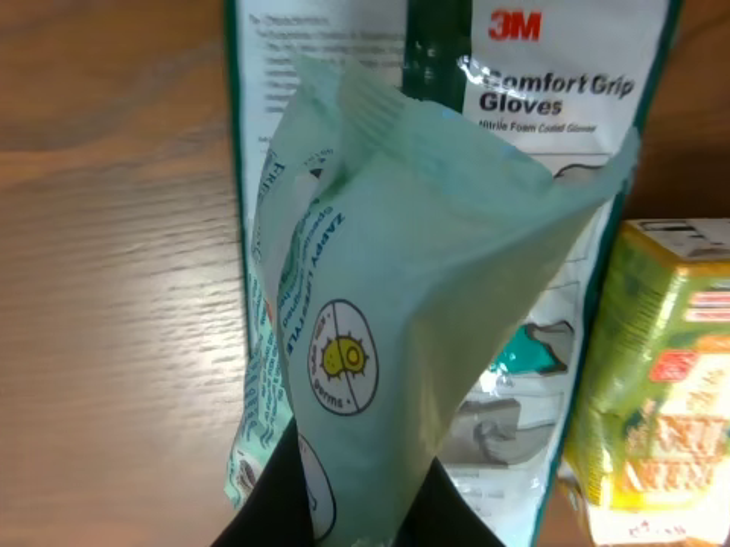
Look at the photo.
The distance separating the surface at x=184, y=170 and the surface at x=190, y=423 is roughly 11 cm.
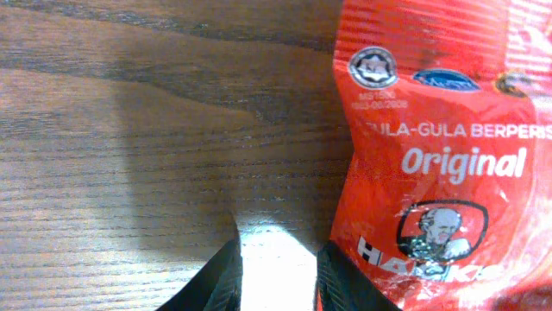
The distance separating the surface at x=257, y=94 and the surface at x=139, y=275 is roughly 7 cm.
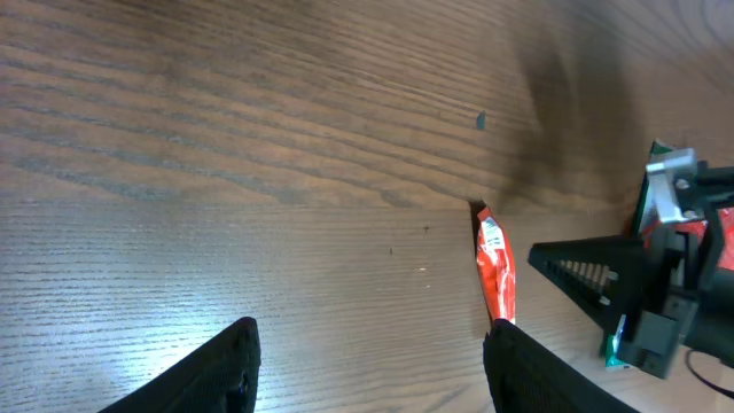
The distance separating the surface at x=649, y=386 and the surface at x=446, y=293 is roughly 49 cm.
